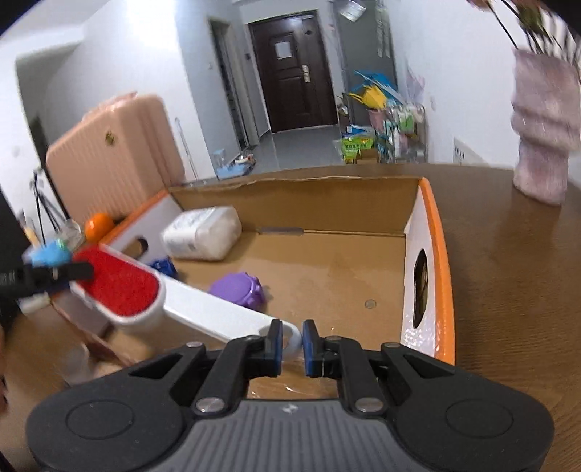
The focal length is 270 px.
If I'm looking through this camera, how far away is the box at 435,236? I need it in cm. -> 15.7
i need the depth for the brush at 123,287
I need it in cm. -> 16.4
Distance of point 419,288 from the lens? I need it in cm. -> 17.3
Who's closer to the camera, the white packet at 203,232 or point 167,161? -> white packet at 203,232
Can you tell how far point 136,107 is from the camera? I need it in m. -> 0.361
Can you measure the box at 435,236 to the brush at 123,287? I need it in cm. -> 21.5
